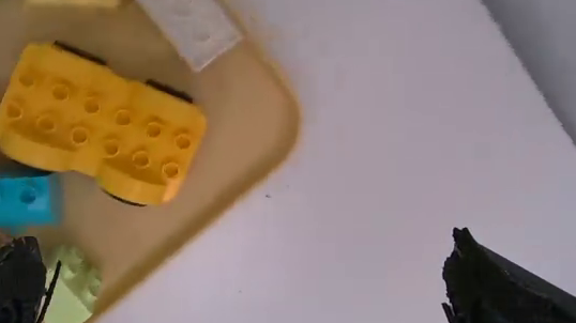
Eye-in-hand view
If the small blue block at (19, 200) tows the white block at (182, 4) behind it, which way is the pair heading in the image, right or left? left
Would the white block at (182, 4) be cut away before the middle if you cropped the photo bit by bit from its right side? no
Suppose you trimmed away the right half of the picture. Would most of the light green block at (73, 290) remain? yes
